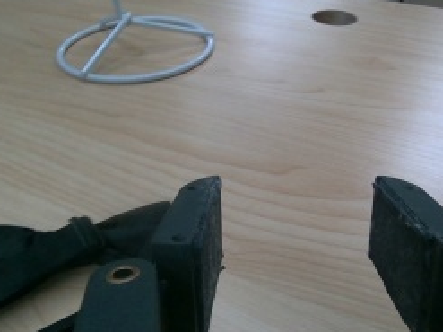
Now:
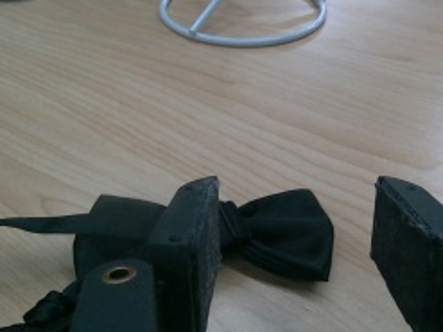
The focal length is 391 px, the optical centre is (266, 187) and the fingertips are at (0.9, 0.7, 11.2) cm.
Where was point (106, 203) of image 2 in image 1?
out of view
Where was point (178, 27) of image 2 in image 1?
[71, 70]
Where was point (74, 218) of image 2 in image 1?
out of view
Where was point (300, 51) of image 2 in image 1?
[185, 82]
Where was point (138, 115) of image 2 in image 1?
[24, 153]
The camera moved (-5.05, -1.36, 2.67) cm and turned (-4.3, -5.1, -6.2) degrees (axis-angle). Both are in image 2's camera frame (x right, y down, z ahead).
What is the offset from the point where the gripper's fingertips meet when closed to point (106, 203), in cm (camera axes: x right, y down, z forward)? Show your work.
In image 1: out of view, so can't triangulate
Depth ≈ 15.6 cm
Right of the camera = (x - centre x) * depth / focal length = (106 - 266) * 15.6 / 391 = -6.4 cm
Down from the camera = (y - centre y) * depth / focal length = (203 - 187) * 15.6 / 391 = 0.6 cm
Offset = (right, down, depth) - fingertips = (-6.4, 0.6, 15.6) - (0.9, 0.7, 11.2) = (-7.3, -0.1, 4.4) cm
Between the fingers? no
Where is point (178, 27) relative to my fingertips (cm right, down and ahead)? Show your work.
In image 1: (71, 70)
Lens distortion: small
With the camera's turn undone = (71, 70) rotated by (4.3, 5.1, 6.2) degrees = (123, 24)
Shift in x = 123 - 178 = -55 px
Pixels from centre = 123 - 266 = -143 px
Depth = (focal length * move right - pixels from centre * move ahead) / shift = (391 * (-5.05) - (-143) * 2.67) / (-55) = (-1974.55 - (-381.81)) / (-55) = -1592.74 / (-55) = 29.0 cm
Right of the camera = (x - centre x) * depth / focal length = (178 - 266) * 29.0 / 391 = -6.5 cm
Down from the camera = (y - centre y) * depth / focal length = (27 - 187) * 29.0 / 391 = -11.9 cm
Offset = (right, down, depth) - fingertips = (-6.5, -11.9, 29.0) - (0.9, 0.7, 11.2) = (-7.4, -12.6, 17.8) cm
Between the fingers? no
